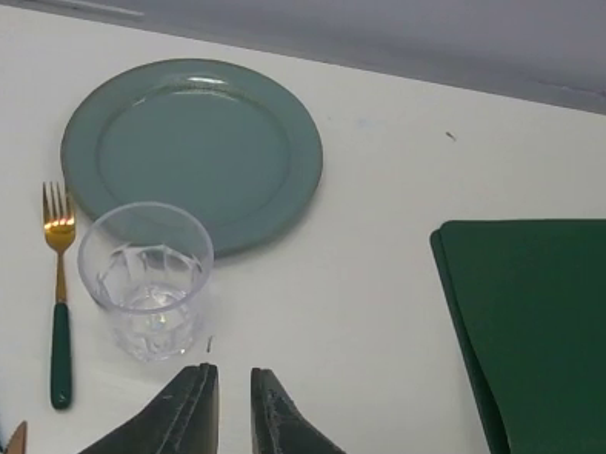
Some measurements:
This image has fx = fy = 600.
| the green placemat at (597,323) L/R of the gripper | right |
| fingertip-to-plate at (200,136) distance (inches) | 17 |
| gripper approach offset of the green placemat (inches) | 8 |
